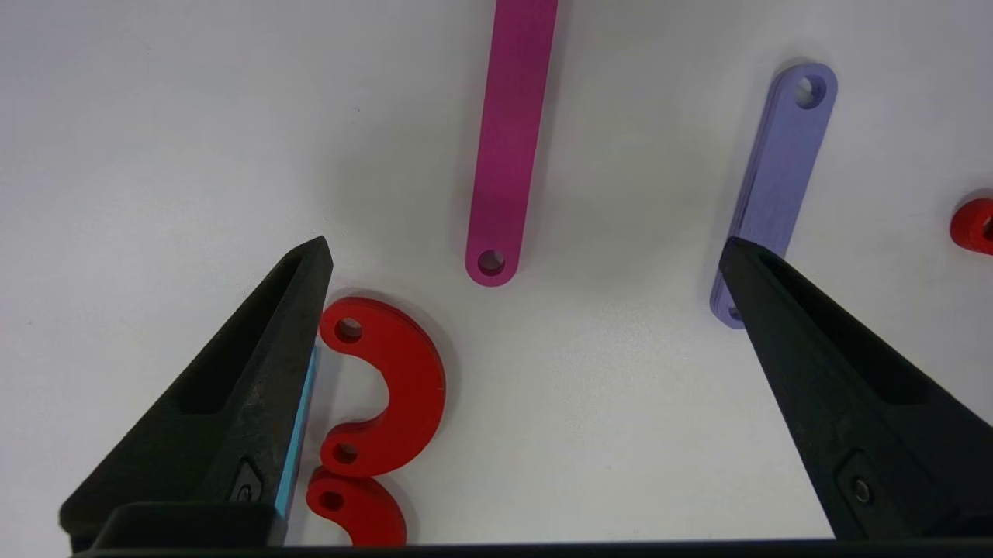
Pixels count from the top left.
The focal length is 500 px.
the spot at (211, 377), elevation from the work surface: 9.7 centimeters
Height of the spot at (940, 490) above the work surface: 11.8 centimeters
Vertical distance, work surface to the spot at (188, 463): 11.3 centimeters
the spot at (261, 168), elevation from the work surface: 0.0 centimeters
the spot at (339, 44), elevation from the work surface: 0.0 centimeters
